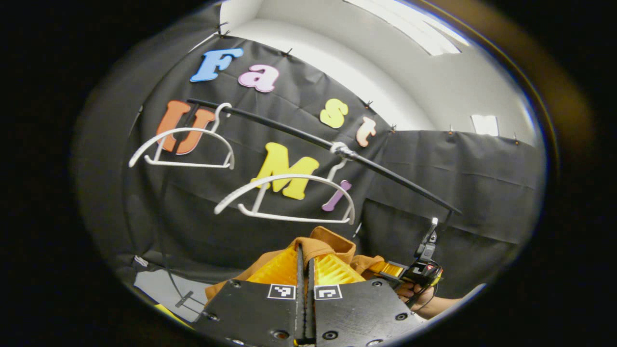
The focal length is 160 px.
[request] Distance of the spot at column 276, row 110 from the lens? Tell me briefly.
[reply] Close to 74.8 centimeters.
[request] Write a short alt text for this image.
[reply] A gripper grasps a brown cloth near white clothes hangers on a dark rail.
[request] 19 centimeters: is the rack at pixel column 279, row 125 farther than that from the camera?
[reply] yes
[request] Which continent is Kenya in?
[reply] Kenya is in Africa.
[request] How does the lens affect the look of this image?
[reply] The wide fisheye lens curves the scene and leaves dark areas around the edges.
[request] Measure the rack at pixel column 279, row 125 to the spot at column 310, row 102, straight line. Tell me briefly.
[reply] Around 64.5 centimeters.
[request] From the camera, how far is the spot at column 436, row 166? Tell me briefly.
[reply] Looks like 74.9 centimeters.
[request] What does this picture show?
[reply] A fisheye view from a gripper holding brown fabric, with two white hangers on a black rod in front of a dark backdrop decorated with colourful letters.
